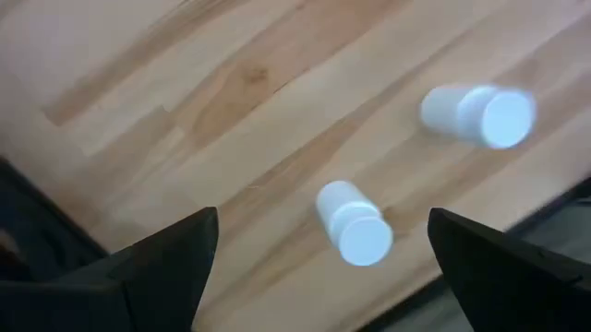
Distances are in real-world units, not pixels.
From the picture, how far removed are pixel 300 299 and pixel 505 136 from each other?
22.2 cm

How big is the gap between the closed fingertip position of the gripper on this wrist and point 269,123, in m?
0.143

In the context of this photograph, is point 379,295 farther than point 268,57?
Yes

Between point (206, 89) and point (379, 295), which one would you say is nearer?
point (206, 89)

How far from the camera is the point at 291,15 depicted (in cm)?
21.7

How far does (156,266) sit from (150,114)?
0.185 m

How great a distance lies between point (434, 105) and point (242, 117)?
0.482ft

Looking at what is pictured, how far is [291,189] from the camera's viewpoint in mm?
256

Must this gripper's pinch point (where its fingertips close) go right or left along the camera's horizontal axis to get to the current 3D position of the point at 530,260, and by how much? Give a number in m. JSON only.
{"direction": "right", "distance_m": 0.042}

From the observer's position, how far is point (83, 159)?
0.739 ft

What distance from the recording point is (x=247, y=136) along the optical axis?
23.8 cm

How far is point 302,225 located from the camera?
0.268m

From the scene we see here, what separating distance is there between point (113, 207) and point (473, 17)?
325mm

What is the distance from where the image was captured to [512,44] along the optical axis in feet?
0.806

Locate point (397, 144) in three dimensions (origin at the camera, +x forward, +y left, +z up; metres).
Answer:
(0.258, -0.086, 0.021)

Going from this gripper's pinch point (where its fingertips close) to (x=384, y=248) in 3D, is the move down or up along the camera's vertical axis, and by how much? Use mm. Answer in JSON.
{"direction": "down", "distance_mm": 35}

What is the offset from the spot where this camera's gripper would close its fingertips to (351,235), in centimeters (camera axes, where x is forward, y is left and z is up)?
(8.7, -2.5, -2.5)

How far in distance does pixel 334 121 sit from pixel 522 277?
18.9 centimetres

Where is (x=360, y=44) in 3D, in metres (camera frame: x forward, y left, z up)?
(0.229, -0.048, 0.096)

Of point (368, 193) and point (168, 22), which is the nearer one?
point (168, 22)

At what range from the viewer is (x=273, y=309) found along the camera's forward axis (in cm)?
29.0

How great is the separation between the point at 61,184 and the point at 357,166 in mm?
237

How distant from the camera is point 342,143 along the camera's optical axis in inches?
9.87

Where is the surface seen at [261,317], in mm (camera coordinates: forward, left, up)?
(291, 35, -146)

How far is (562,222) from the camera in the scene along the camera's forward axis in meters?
0.309
